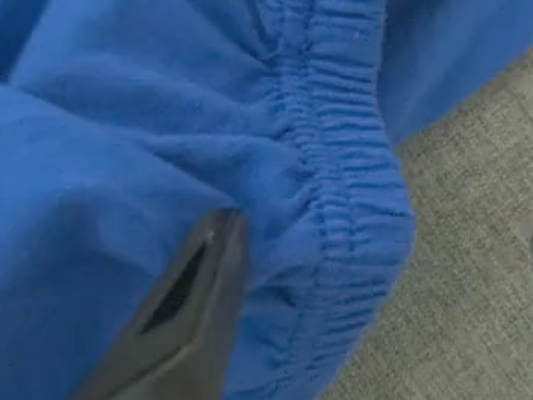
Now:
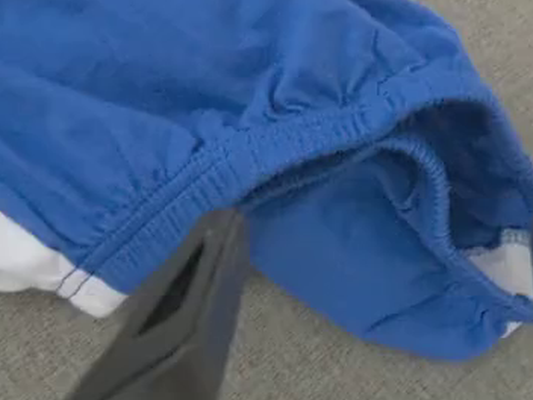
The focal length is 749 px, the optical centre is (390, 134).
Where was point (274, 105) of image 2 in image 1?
moved
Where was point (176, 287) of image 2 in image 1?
on the gripper
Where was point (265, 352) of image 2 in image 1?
out of view
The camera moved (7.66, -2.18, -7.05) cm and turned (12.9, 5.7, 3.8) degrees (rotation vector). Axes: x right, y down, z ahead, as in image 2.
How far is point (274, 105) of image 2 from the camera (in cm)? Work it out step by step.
In image 1: it moved, so can't triangulate
Estimated depth ≈ 22.9 cm
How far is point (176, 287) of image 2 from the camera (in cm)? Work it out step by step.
In image 1: it moves with the camera, so can't triangulate
Estimated depth ≈ 9.3 cm
